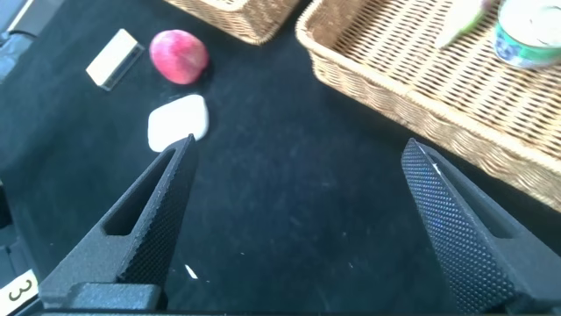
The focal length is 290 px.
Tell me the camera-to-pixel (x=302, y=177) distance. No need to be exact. 31 cm.
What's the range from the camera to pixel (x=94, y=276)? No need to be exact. 7 cm.
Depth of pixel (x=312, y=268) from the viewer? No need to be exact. 27 cm.
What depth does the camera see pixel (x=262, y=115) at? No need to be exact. 35 cm.
